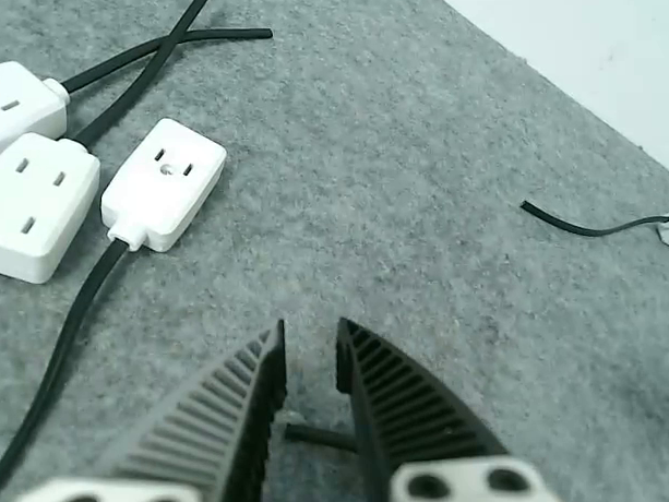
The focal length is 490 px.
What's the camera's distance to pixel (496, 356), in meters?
0.216 m.
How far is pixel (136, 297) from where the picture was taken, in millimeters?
168 mm.
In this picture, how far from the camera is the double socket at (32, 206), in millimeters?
145 mm.
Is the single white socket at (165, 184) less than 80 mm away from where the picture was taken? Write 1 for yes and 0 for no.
0
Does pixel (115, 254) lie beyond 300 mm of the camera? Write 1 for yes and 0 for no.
0
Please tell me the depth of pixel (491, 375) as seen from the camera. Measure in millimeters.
210 mm.
